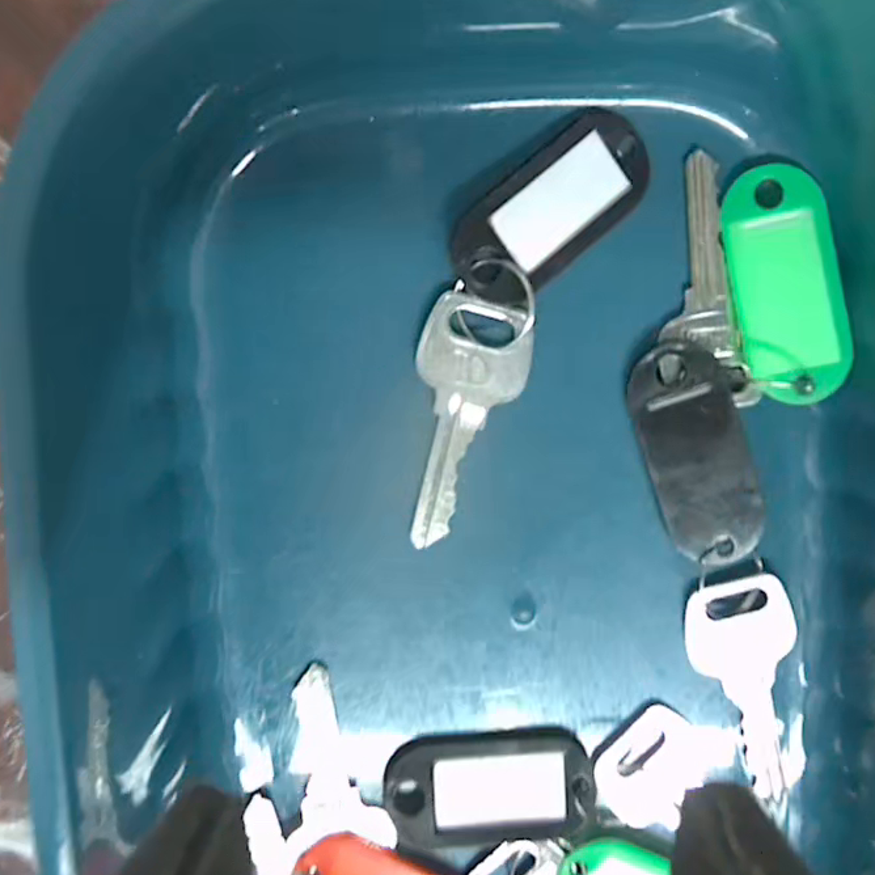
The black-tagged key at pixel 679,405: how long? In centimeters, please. Around 4.9 centimeters.
